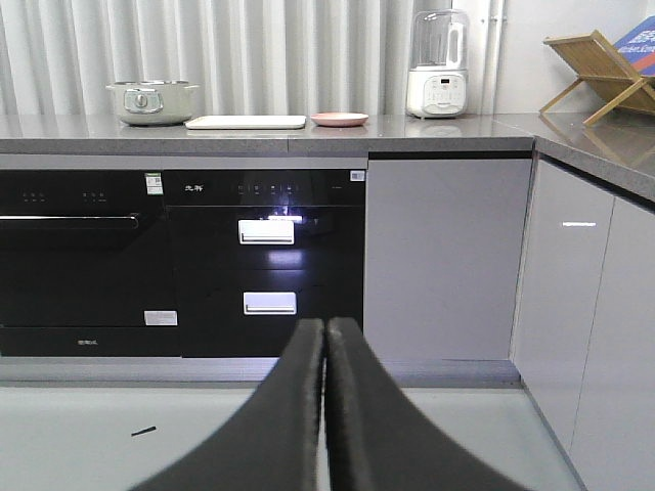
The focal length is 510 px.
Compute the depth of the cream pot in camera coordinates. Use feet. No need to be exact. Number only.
5
